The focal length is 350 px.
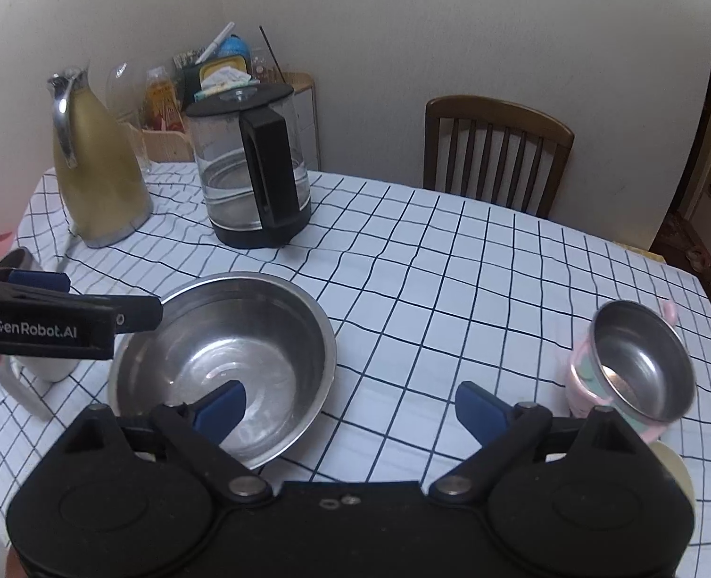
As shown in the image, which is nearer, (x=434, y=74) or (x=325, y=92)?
(x=434, y=74)

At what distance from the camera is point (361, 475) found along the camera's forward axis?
0.760ft

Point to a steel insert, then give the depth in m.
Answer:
(638, 359), 0.243 m

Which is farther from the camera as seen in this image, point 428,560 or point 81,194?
point 81,194

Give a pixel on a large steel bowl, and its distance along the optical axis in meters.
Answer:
(223, 354), 0.310 meters

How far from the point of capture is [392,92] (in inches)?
38.55

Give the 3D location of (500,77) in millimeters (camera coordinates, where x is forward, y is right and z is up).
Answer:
(826, 422, 621)

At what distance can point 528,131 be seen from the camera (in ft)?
2.851

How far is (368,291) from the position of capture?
0.365 metres

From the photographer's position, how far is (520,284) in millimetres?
367

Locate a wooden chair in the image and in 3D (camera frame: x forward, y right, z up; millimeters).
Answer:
[496, 151], at (987, 445, 436)

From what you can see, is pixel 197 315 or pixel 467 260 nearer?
pixel 197 315

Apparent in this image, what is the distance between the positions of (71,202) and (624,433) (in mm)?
618

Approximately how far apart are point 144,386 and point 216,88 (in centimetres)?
80.0

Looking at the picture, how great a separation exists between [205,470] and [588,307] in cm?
41.1

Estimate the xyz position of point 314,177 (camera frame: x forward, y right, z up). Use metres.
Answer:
(0.548, -0.066, 0.181)

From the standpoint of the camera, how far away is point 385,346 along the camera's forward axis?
0.315 m

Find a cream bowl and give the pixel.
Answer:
(671, 467)

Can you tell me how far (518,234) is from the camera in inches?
17.11

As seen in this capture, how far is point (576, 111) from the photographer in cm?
79.2

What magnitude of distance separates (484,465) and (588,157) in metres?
1.161
